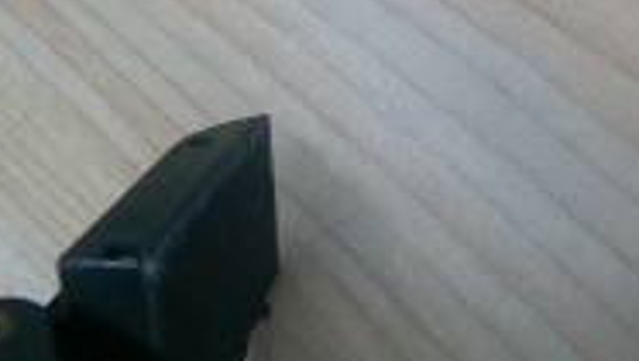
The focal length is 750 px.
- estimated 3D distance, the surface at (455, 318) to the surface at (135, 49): 3 inches.
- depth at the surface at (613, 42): 5 inches.
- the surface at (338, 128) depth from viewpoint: 5 inches.
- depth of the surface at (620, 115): 4 inches.
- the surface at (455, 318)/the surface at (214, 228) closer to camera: The surface at (214, 228).
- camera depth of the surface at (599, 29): 5 inches.
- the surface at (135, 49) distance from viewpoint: 5 inches.
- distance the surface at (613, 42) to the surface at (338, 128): 2 inches.
